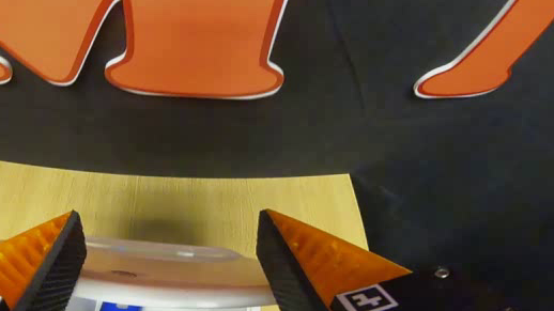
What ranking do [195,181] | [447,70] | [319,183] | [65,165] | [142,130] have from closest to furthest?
1. [447,70]
2. [142,130]
3. [65,165]
4. [195,181]
5. [319,183]

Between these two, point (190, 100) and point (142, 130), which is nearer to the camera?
point (190, 100)

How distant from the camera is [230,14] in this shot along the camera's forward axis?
0.605ft

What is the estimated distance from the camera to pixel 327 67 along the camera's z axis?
26.5 centimetres

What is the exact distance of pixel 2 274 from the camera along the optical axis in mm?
80

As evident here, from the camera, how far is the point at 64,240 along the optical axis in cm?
11.3

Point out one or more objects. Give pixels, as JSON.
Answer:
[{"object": "lid", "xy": [164, 269]}]

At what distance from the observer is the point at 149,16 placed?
0.174 m

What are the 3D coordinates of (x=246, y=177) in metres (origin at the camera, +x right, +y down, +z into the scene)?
(-0.053, 0.046, 0.620)

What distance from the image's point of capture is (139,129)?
33.9cm

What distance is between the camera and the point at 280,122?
1.184 ft

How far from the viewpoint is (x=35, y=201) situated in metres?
0.466

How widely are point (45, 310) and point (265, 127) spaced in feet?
1.011

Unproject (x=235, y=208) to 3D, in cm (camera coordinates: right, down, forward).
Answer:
(-6.6, 10.6, 59.4)

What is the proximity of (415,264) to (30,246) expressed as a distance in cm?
91.5

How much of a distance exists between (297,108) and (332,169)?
1.006 ft

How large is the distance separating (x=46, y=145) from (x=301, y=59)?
355mm

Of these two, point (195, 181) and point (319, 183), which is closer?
point (195, 181)
